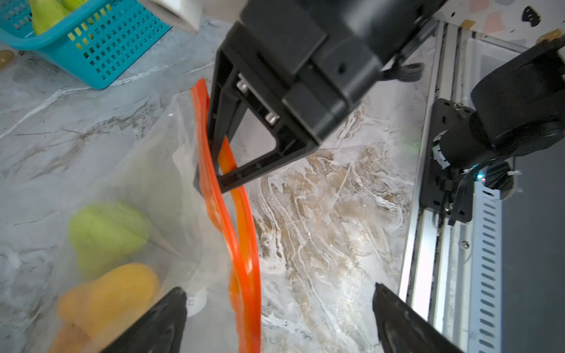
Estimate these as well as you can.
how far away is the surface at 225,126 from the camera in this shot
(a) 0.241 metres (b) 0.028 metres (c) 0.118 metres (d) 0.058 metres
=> (c) 0.118 metres
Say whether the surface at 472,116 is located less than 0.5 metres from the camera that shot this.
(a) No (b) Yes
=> (b) Yes
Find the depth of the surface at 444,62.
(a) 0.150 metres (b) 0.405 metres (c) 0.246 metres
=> (b) 0.405 metres
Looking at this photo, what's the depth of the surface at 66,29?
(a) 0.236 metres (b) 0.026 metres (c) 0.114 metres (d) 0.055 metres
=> (a) 0.236 metres
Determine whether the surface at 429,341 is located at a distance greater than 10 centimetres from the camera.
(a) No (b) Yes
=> (a) No
